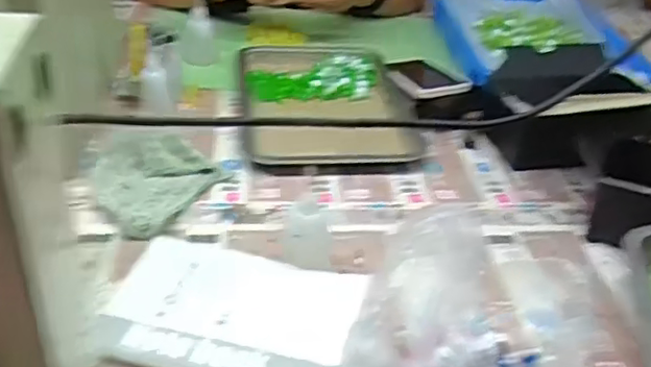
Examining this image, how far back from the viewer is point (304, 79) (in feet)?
2.795

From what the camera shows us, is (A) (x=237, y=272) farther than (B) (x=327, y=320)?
Yes

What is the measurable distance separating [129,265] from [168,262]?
32mm

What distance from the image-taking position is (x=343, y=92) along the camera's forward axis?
33.21 inches

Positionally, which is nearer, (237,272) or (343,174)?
(237,272)

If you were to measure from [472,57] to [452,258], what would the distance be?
46.2cm

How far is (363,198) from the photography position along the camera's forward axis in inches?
26.49

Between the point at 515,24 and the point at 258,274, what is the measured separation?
651 mm

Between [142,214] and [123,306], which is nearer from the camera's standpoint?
[123,306]

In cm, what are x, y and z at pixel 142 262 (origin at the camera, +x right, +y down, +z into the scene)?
(-15.7, 6.8, 56.1)

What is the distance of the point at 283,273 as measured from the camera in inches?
22.08

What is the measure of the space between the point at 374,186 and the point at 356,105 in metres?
0.159

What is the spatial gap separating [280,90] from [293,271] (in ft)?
1.056

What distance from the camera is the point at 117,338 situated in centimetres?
47.9

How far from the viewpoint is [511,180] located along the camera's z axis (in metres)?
0.706

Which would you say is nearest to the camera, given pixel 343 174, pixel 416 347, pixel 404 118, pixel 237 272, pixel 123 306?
pixel 416 347

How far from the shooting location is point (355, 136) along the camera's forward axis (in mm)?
737

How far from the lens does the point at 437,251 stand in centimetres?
46.8

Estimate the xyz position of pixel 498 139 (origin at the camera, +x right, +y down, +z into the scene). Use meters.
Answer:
(0.201, -0.052, 0.759)

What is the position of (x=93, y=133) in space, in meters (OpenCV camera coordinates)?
(-0.256, -0.055, 0.719)

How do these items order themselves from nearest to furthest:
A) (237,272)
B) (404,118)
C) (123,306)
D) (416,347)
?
1. (416,347)
2. (123,306)
3. (237,272)
4. (404,118)

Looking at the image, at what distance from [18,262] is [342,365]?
10.18 inches

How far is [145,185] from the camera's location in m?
0.638
